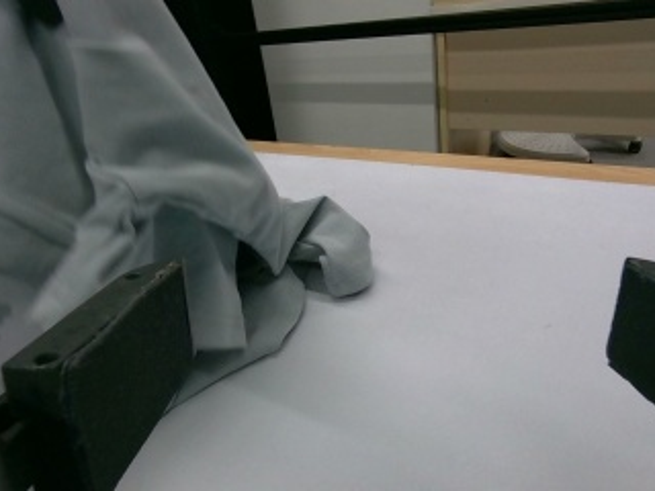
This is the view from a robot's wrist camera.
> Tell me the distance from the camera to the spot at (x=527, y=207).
380 mm
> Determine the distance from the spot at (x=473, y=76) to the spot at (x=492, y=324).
1407 mm
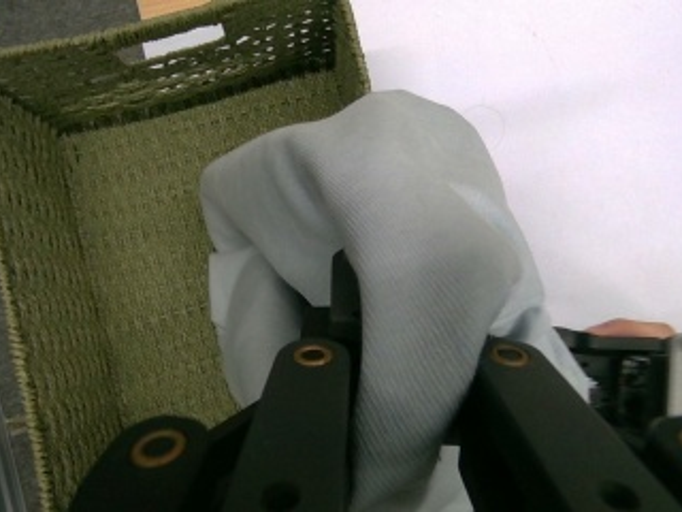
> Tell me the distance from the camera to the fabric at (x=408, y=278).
82 mm
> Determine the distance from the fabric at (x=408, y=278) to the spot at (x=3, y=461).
1365 mm
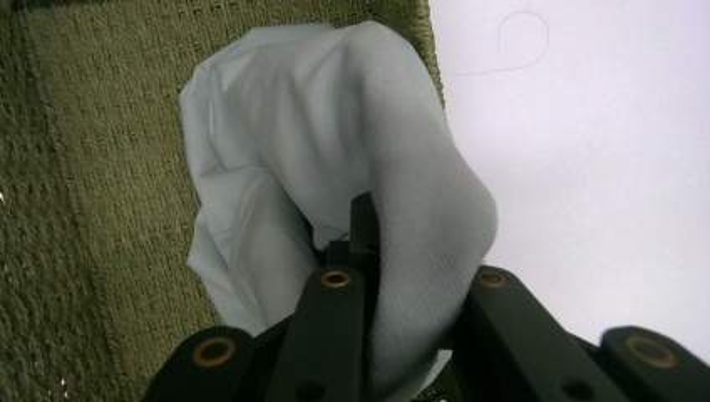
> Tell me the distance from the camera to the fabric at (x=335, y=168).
119 mm
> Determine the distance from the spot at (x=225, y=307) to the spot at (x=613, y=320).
328 mm
